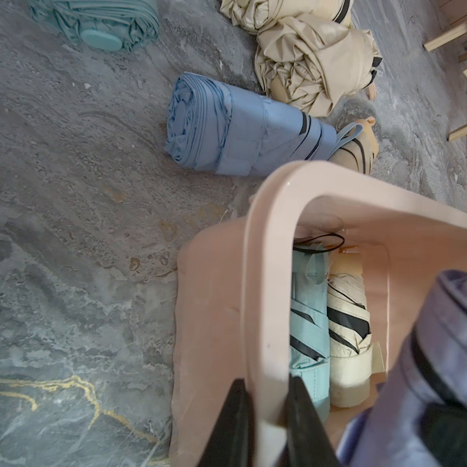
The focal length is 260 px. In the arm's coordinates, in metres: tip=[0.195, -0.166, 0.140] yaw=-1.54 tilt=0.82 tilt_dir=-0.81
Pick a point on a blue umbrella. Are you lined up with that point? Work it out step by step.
Blue umbrella: pixel (243, 130)
Spot straight below the gripper: (159, 317)
Error right in the image: about 0.040 m
Error up in the image: about 0.126 m
Image right, in the arm's axes = (cos(yaw), sin(yaw)) = (cos(-1.54), sin(-1.54)) = (0.031, -1.000)
Image up, in the arm's axes = (-sin(yaw), cos(yaw)) = (1.000, 0.031)
Move = error right * image right + error up * image up = 0.040 * (0.031, -1.000) + 0.126 * (1.000, 0.031) = (0.127, -0.036) m
New position = tip + move = (0.195, -0.166) + (0.127, -0.036) = (0.322, -0.202) m
Length of the move = sqrt(0.127^2 + (-0.036)^2) = 0.132 m
Lined up (within 0.02 m)? 0.132 >= 0.02, so no
